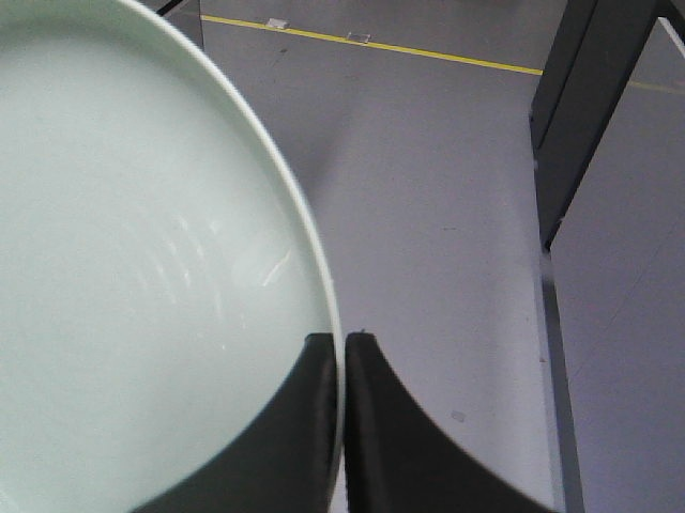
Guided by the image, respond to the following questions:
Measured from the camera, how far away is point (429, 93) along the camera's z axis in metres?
2.399

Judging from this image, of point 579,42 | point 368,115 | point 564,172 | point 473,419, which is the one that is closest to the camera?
point 473,419

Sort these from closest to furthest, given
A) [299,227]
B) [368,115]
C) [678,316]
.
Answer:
[299,227] → [678,316] → [368,115]

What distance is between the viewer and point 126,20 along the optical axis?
0.419 ft

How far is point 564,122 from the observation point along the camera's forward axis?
5.535ft

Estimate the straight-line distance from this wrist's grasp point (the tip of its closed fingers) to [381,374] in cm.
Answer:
2.6

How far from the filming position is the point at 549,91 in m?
1.976

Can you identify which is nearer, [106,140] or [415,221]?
[106,140]

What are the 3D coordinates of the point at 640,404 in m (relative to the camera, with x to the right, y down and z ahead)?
(0.485, 0.270, 0.858)

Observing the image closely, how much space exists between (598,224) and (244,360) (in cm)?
121.6

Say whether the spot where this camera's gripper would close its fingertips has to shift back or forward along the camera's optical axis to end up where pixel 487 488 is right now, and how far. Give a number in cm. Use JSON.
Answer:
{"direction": "back", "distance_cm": 5.8}

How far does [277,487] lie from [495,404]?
128.7cm

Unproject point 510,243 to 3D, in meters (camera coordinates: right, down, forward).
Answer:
(0.538, 0.015, 1.676)

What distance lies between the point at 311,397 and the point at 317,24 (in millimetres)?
3068

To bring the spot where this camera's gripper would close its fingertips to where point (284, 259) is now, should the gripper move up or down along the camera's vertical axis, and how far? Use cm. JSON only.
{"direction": "up", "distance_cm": 2.5}

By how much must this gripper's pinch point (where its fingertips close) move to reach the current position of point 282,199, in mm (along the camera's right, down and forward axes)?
(-15, -40, 10)

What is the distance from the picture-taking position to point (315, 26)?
9.445ft

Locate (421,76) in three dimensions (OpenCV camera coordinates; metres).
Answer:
(0.384, -0.776, 2.522)

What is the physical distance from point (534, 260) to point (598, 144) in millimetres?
401

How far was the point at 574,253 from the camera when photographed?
1320mm

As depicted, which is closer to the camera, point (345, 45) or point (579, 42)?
point (579, 42)

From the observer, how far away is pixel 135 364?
0.150 m

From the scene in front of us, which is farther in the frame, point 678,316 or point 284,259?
point 678,316

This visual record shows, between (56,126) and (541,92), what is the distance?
2.231 meters

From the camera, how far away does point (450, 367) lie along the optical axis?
1.310 m

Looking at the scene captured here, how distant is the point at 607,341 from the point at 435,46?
84.45 inches

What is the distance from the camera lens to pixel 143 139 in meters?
0.141
